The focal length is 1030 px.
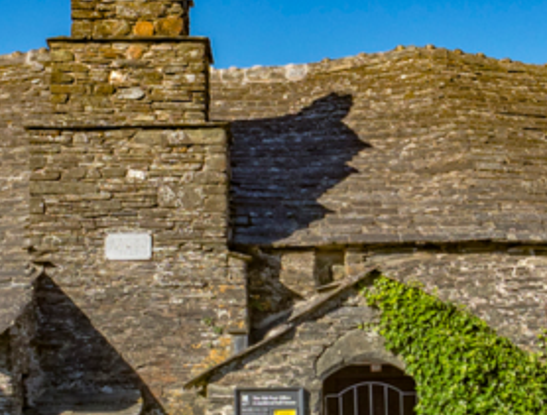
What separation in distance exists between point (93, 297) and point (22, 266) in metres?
1.16

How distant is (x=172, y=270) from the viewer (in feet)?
50.6

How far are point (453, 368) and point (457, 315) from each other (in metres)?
0.72

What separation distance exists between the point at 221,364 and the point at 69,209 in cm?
367

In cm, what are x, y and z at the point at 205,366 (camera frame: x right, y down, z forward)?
(-101, 233, 1544)

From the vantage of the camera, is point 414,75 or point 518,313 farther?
point 414,75

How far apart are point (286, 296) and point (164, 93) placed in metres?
3.65

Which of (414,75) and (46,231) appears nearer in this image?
(46,231)

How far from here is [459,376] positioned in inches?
550

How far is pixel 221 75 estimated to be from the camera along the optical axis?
20.2m

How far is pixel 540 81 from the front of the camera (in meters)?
20.3

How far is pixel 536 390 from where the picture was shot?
1407 centimetres

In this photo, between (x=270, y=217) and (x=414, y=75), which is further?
(x=414, y=75)

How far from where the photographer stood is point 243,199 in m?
16.8

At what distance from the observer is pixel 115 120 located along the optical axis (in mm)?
15540

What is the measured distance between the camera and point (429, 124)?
18545 mm

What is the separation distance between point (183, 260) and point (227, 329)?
3.92 ft

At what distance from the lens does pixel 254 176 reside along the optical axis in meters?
17.4

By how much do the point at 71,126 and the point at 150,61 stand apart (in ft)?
5.14

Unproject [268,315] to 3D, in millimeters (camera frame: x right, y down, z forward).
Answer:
(-89, 1646, 16109)

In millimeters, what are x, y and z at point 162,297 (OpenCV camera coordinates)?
(-1660, 1334, 15428)
